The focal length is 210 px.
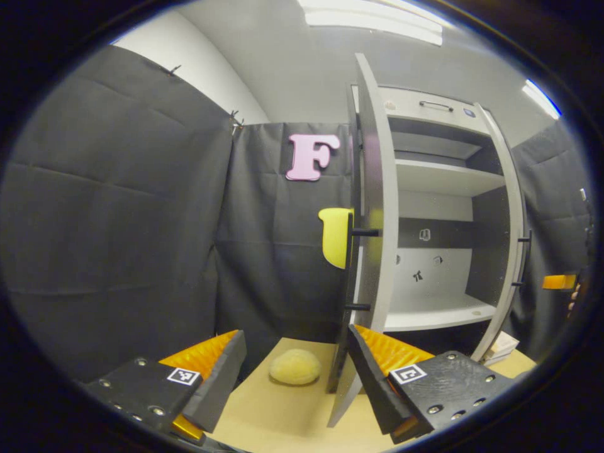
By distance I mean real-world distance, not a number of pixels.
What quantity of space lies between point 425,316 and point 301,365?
461 mm

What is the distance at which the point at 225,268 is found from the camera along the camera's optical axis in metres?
0.95

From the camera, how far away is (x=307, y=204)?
1.04m

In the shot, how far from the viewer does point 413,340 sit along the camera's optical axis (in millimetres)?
599

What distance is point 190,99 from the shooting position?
0.73m

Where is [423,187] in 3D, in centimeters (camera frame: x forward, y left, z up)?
(60.6, -42.8, 15.7)

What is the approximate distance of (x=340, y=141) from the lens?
1094mm

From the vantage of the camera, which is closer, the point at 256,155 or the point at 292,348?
the point at 292,348

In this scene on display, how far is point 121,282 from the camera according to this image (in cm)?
46.1

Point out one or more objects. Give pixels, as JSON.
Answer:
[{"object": "light wooden table", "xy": [277, 415]}]

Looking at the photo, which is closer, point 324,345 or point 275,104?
point 324,345

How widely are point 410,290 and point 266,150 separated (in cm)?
110.9

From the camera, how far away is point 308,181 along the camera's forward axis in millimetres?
1066

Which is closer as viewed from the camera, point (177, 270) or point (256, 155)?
point (177, 270)

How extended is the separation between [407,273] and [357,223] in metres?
0.40

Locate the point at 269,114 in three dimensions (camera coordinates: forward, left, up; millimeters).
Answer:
(2609, 464, 1939)

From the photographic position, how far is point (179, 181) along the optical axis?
0.76m

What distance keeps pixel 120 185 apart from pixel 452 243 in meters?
1.25
